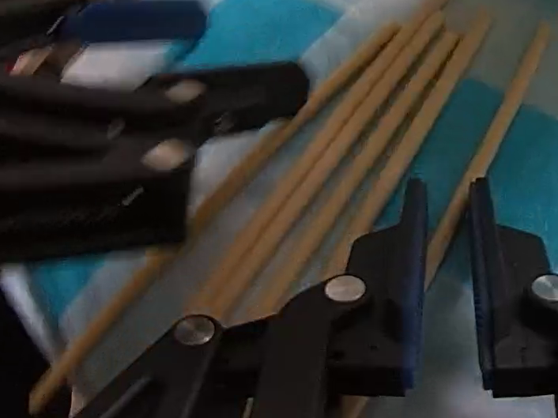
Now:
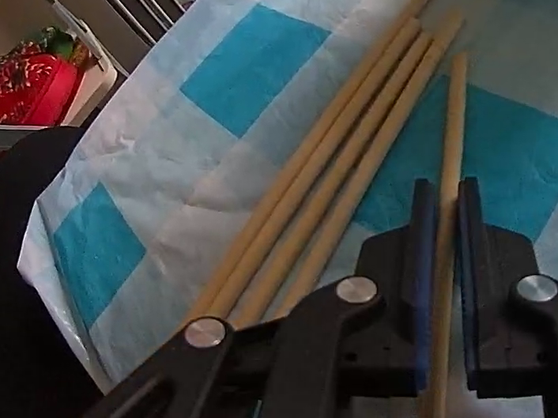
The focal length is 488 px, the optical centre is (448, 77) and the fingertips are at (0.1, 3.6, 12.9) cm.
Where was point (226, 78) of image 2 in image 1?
[221, 51]
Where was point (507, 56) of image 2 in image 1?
[536, 66]
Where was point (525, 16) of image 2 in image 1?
[555, 27]
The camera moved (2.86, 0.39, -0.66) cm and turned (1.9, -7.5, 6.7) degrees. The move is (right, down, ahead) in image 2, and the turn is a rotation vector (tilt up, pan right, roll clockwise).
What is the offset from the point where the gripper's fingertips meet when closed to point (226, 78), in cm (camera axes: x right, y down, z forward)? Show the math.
Same point in image 1: (221, 51)
Lens distortion: significant, but it mostly cancels in the depth
With the camera's turn undone = (221, 51) rotated by (-1.9, 7.5, -6.7) degrees = (294, 90)
Shift in x = 294 − 226 = 68 px
Pixels from centre = 294 − 448 = -154 px
Depth = (focal length × move right − pixels from centre × move ahead) / shift = (488 × 2.86 − (-154) × (-0.66)) / 68 = (1395.68 − 101.64) / 68 = 1294.04 / 68 = 19.0 cm
Right of the camera ≈ -9.4 cm
Down from the camera ≈ 0.0 cm
From the fingertips = (right, down, depth) − fingertips = (-9.4, 0.0, 19.0) − (0.1, 3.6, 12.9) = (-9.5, -3.6, 6.1) cm
Would closing now pinch that exact spot? no
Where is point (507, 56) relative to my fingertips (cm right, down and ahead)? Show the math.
Same point in image 1: (536, 66)
Lens distortion: small
With the camera's turn undone = (536, 66) rotated by (-1.9, 7.5, -6.7) degrees = (603, 68)
Shift in x = 603 − 507 = 96 px
Pixels from centre = 603 − 448 = 155 px
Depth = (focal length × move right − pixels from centre × move ahead) / shift = (488 × 2.86 − 155 × (-0.66)) / 96 = (1395.68 − (-102.3)) / 96 = 1497.98 / 96 = 15.6 cm
Right of the camera = (x − centre x) × depth / focal length = (507 − 448) × 15.6 / 488 = 1.9 cm
Down from the camera = (y − centre y) × depth / focal length = (56 − 77) × 15.6 / 488 = -0.7 cm
From the fingertips = (right, down, depth) − fingertips = (1.9, -0.7, 15.6) − (0.1, 3.6, 12.9) = (1.8, -4.3, 2.7) cm
Would closing now pinch that exact spot? no
